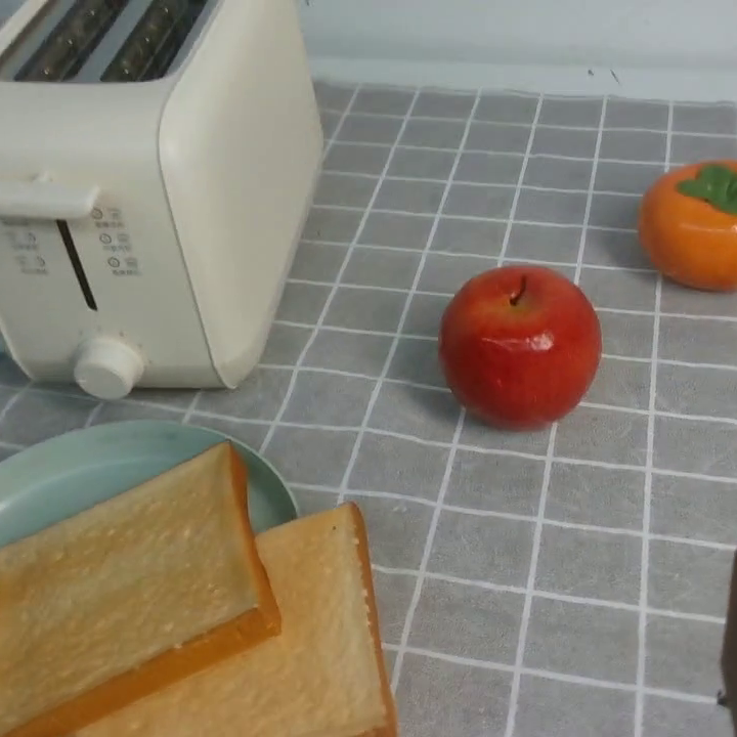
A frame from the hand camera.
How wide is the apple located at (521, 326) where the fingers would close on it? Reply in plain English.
A gripper closing on the apple located at (521, 326) needs an opening of about 0.079 m.
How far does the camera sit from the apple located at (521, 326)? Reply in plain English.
The depth of the apple located at (521, 326) is 0.431 m.
